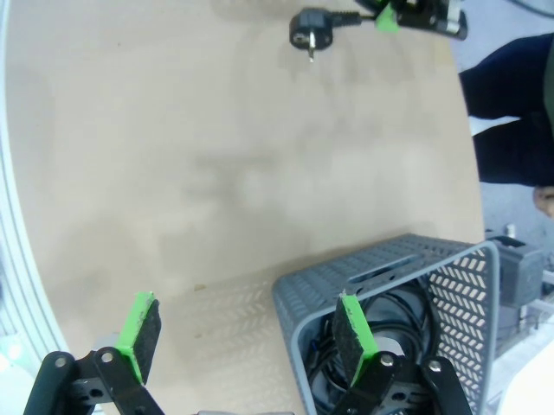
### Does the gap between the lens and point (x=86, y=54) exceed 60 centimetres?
no

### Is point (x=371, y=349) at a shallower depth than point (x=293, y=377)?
yes

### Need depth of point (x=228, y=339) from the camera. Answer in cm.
about 34.1 centimetres

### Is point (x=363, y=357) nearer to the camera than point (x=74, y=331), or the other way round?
point (x=363, y=357)

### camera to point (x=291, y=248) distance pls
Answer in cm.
about 34.5 centimetres

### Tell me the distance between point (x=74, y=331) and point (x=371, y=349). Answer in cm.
about 35.5 centimetres

